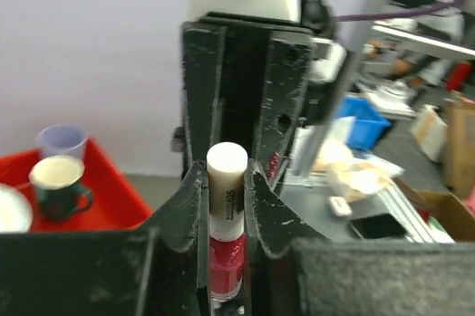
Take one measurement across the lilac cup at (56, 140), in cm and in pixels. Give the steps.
True size ≈ 9.3 cm
Endpoints: (36, 140), (86, 142)
Apparent size = √((86 - 36)² + (142 - 140)²) = 50 px
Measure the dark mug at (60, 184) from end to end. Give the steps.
True size ≈ 12.0 cm
Endpoints: (51, 157), (71, 216)
Apparent size = √((71 - 51)² + (216 - 157)²) = 62 px
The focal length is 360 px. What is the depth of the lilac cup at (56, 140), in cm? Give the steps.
Depth = focal length · true size / apparent size = 360 · 9.3 / 50 = 67.0 cm
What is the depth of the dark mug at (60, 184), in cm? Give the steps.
Depth = focal length · true size / apparent size = 360 · 12.0 / 62 = 69.7 cm
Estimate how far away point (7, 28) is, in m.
0.67
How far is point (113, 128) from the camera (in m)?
0.82
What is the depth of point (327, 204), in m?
0.91
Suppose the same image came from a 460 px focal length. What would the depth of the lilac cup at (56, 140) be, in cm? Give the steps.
Depth = focal length · true size / apparent size = 460 · 9.3 / 50 = 85.6 cm
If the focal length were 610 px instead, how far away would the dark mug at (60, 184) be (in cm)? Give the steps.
Depth = focal length · true size / apparent size = 610 · 12.0 / 62 = 118.1 cm
